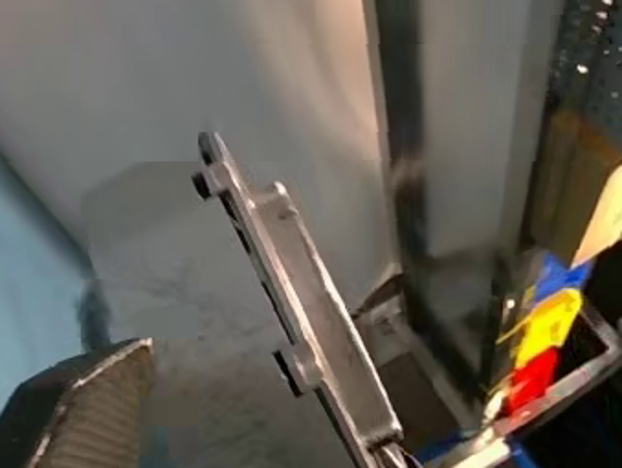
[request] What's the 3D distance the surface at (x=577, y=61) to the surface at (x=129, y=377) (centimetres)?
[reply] Roughly 76.6 cm
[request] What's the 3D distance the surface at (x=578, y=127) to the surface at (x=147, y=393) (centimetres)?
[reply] Roughly 80.6 cm
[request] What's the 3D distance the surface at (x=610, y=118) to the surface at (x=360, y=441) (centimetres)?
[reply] Roughly 74.4 cm
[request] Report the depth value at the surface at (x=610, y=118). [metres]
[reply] Roughly 0.779 m
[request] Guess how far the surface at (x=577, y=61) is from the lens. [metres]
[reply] Roughly 0.768 m
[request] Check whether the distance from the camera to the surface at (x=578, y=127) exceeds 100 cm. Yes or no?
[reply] No
